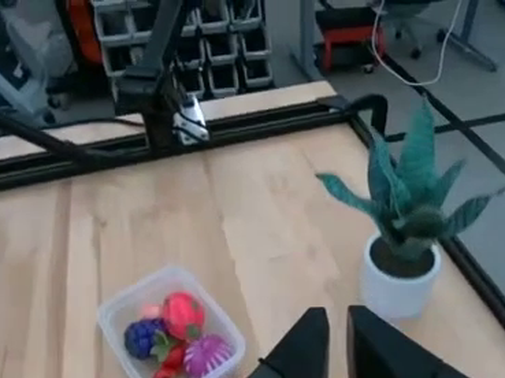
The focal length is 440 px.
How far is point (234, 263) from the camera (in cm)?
64.3
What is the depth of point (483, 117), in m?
2.498
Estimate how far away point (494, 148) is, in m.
2.283
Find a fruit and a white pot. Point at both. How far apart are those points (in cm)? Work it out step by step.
Fruit: pixel (182, 308), depth: about 51.9 cm
White pot: pixel (394, 295), depth: about 53.8 cm
Offset in the image plane: about 25.4 cm
Depth offset = 53.8 - 51.9 = 1.9 cm
Straight-line distance = sqrt(offset in the image plane^2 + depth offset^2) = sqrt(25.4^2 + 1.9^2) = 25.5 cm
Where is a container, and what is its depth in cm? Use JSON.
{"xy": [170, 280], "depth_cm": 56.7}
